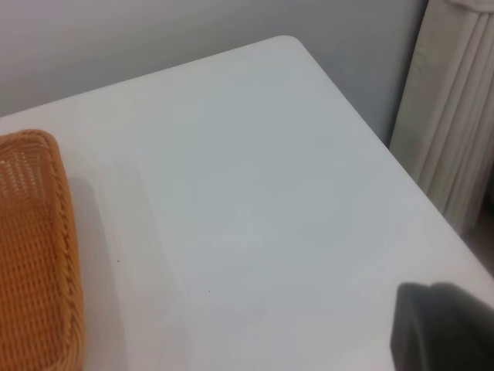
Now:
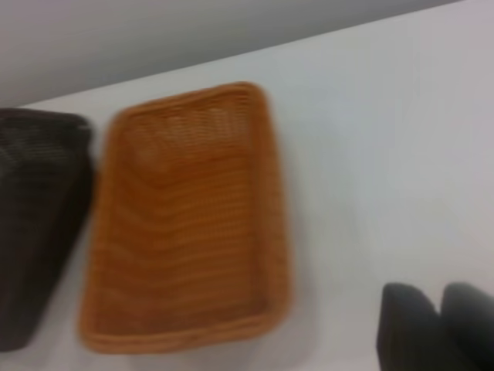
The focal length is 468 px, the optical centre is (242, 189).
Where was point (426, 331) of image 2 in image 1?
on the gripper
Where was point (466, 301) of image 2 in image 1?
on the gripper
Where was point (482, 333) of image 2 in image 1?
on the gripper
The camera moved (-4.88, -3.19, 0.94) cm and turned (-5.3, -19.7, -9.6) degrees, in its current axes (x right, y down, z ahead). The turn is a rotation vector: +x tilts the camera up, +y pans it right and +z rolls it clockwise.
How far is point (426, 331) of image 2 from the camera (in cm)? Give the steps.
In image 1: it moves with the camera, so can't triangulate
Estimated depth ≈ 9.7 cm
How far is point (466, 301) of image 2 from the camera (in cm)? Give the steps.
In image 1: it moves with the camera, so can't triangulate
Estimated depth ≈ 11.5 cm
